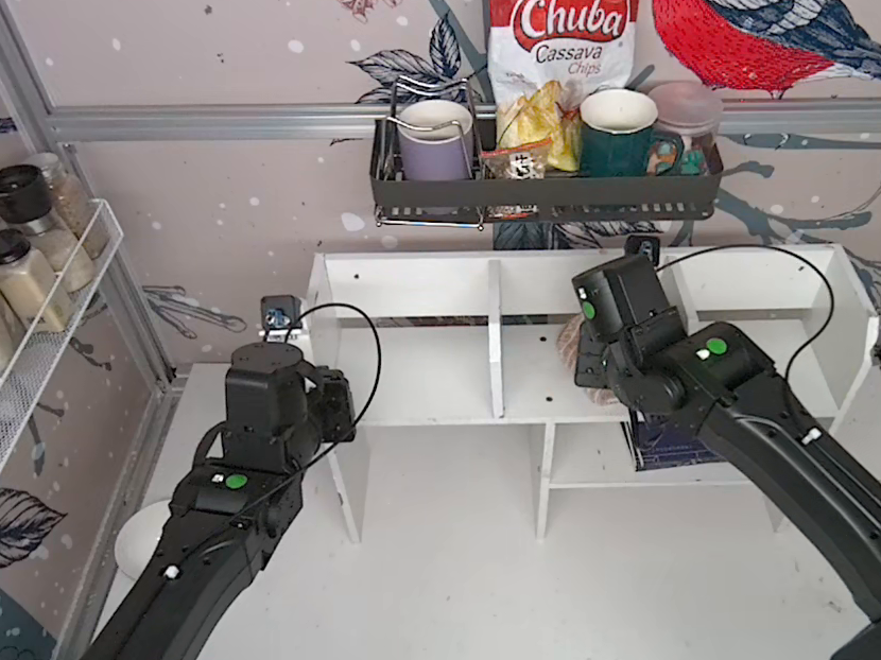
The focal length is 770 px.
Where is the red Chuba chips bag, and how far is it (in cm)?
(564, 14), 79.6 cm
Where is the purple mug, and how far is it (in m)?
(433, 133), 0.815 m
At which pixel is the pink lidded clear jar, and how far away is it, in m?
(689, 110), 0.863 m
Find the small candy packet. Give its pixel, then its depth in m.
(527, 161), 0.859 m
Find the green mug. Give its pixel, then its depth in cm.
(618, 132), 80.7 cm
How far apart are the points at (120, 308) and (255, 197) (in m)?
0.282
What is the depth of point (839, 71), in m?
0.949
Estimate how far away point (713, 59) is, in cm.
93.8
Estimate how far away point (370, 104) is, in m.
0.968
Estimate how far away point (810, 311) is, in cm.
90.3
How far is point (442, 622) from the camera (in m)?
0.950
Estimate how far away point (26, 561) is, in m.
0.929
